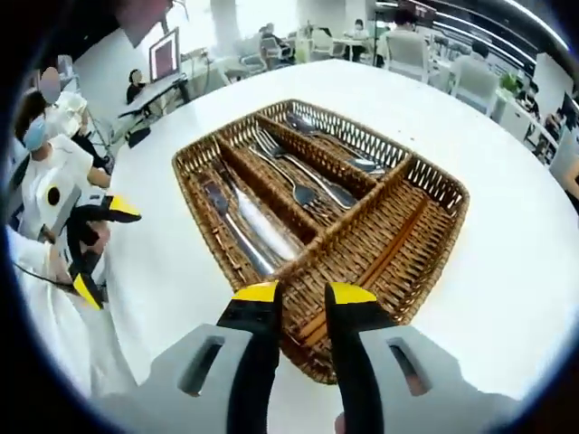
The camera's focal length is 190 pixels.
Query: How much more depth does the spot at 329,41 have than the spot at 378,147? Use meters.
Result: Around 2.029 m deeper.
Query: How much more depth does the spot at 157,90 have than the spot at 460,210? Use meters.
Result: Around 0.342 m deeper.
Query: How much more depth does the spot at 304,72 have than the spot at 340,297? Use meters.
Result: Around 0.586 m deeper.
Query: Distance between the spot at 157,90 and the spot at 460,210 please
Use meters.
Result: Close to 0.939 m.
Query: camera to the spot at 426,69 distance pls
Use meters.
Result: Looks like 1.137 m.
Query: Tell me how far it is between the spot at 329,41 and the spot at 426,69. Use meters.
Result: About 1.945 m, straight-line.
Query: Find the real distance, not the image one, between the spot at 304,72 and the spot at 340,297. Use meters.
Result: About 0.843 m, straight-line.
